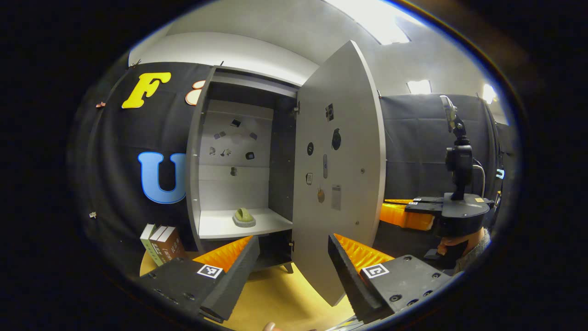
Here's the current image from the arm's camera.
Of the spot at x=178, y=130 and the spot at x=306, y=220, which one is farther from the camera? spot at x=178, y=130
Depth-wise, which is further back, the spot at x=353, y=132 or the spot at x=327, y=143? spot at x=327, y=143
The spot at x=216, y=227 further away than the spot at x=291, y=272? No.
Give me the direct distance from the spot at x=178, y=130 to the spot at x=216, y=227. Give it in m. 0.641
